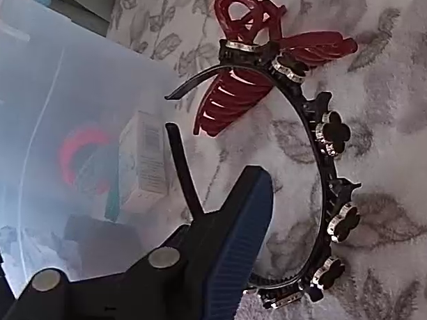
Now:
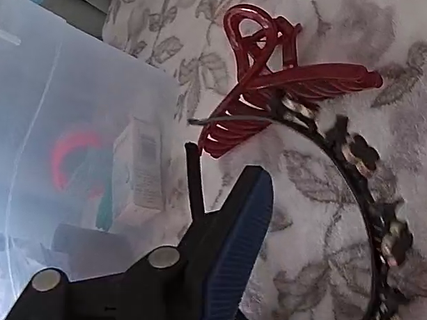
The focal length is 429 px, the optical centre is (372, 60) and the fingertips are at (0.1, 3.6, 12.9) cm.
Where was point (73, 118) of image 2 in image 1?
[81, 117]
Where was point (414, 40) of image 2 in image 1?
[383, 7]
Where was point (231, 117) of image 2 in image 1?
[225, 93]
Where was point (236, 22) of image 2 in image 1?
[225, 6]
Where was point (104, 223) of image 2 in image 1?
[111, 214]
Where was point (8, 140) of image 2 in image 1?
[17, 141]
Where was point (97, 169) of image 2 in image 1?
[105, 166]
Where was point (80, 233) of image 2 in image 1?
[89, 223]
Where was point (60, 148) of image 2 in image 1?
[68, 146]
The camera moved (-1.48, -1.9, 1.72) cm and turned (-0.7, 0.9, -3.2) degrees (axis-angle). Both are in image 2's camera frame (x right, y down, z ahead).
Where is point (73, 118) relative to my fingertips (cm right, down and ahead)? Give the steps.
In image 1: (81, 117)
Lens distortion: too large to triangulate
Depth by eye ≈ 22.5 cm
Right of the camera ≈ -19.2 cm
Down from the camera ≈ 3.7 cm
From the fingertips = (right, down, depth) - fingertips = (-19.2, 3.7, 22.5) - (0.1, 3.6, 12.9) = (-19.3, 0.1, 9.6) cm
Is that point where the fingertips would close? no
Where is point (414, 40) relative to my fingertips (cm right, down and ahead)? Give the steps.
In image 1: (383, 7)
Lens distortion: small
Corrected for the turn = (383, 7) rotated by (0.7, -0.9, 3.2) degrees = (379, 2)
Parallax in y = 2 - 40 = -38 px
Pixels from centre = 2 - 60 = -58 px
Depth = (focal length × move down - pixels from centre × move ahead) / parallax = (429 × (-1.9) - (-58) × 1.72) / (-38) = (-815.1 - (-99.76)) / (-38) = -715.34 / (-38) = 18.8 cm
Right of the camera = (x - centre x) × depth / focal length = (414 - 372) × 18.8 / 429 = 1.8 cm
Down from the camera = (y - centre y) × depth / focal length = (40 - 60) × 18.8 / 429 = -0.9 cm
From the fingertips = (right, down, depth) - fingertips = (1.8, -0.9, 18.8) - (0.1, 3.6, 12.9) = (1.7, -4.5, 5.9) cm
Is that point where the fingertips would close? no
